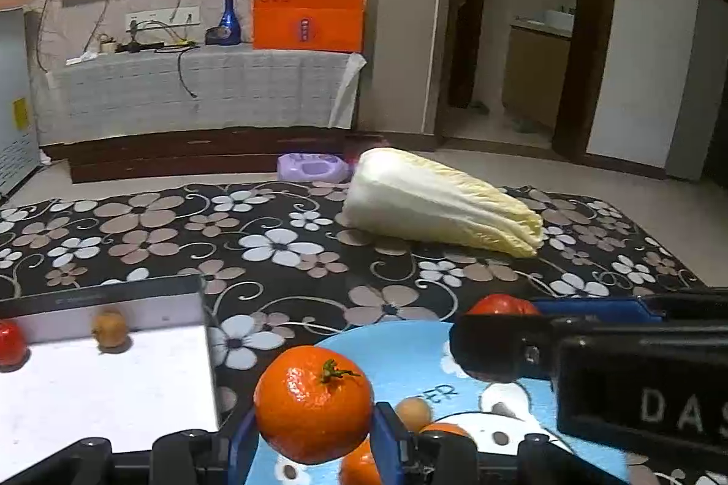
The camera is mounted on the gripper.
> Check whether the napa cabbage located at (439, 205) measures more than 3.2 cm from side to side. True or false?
True.
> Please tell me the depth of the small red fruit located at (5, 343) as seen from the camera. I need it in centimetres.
27.0 cm.
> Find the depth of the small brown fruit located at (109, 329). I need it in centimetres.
29.4 cm.
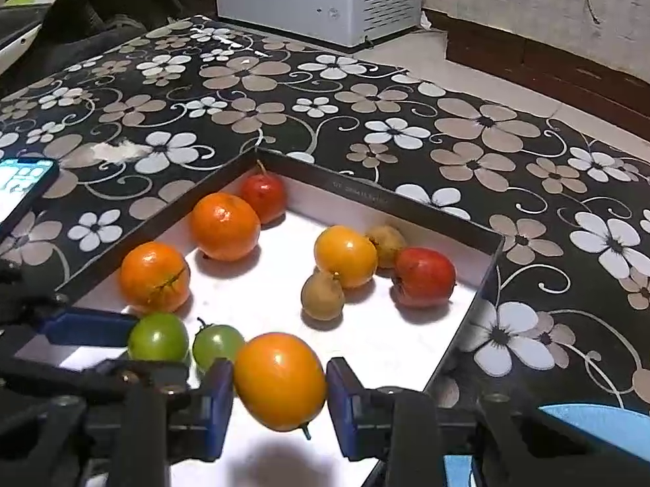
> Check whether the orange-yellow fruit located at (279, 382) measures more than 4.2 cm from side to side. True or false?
False.
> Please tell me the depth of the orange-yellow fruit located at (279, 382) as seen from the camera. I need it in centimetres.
13.6 cm.
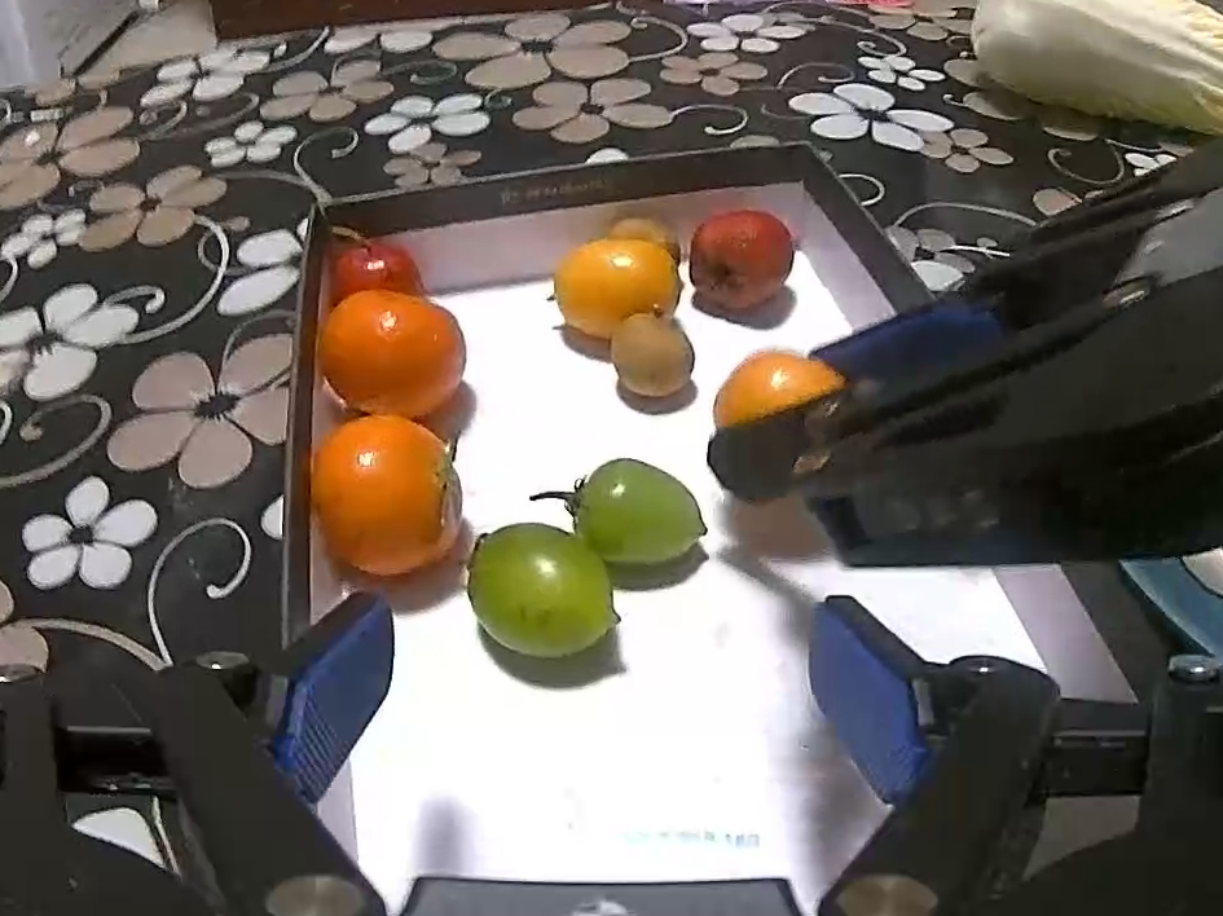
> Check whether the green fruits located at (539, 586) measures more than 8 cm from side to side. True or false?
False.
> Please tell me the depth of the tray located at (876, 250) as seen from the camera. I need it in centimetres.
29.0 cm.
